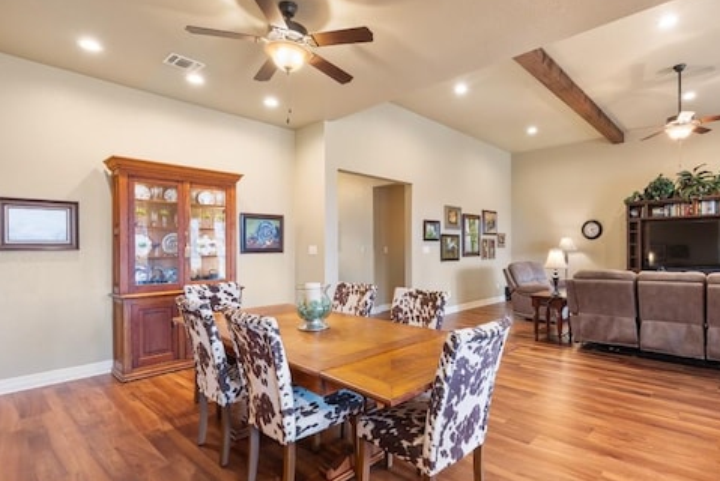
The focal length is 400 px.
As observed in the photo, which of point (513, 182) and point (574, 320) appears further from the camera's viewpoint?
point (513, 182)

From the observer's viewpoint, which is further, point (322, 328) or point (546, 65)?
point (546, 65)

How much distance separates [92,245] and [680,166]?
889 cm

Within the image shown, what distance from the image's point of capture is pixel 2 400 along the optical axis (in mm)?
3524

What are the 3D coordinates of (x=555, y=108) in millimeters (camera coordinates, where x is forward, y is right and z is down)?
(6086, 3074, -2043)

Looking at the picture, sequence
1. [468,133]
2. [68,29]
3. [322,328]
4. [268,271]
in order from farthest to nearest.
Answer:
1. [468,133]
2. [268,271]
3. [68,29]
4. [322,328]

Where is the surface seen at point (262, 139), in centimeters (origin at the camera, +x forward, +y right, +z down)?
(539, -121, -128)

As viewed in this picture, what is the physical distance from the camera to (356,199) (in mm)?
7652

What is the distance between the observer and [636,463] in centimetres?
205

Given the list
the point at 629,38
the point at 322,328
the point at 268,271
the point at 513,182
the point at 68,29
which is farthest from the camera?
the point at 513,182

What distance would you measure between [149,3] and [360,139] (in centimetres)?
301

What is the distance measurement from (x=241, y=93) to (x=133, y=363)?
2.87 m

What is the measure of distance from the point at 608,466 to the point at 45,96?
527cm

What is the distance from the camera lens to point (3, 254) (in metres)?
3.78

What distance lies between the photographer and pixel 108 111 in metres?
4.32

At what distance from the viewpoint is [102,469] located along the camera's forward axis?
2359mm

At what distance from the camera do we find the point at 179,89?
4.45 m

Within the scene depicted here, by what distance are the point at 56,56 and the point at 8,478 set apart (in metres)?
3.30

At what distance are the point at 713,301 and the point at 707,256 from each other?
3.72 m

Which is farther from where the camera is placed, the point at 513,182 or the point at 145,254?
the point at 513,182

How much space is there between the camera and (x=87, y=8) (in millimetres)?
3082

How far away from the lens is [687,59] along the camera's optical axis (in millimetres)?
4402

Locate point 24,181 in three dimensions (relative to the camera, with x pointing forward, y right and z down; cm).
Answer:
(387, -288, -50)
